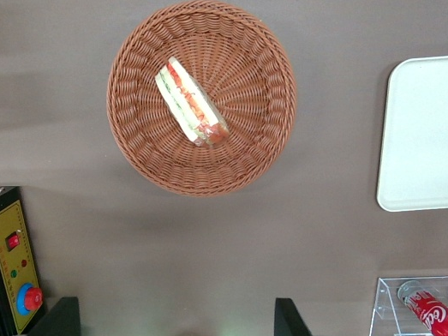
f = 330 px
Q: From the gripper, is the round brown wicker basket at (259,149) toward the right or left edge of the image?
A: right
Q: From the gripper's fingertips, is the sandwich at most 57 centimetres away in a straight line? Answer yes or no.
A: yes
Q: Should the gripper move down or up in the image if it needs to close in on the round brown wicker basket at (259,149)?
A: up
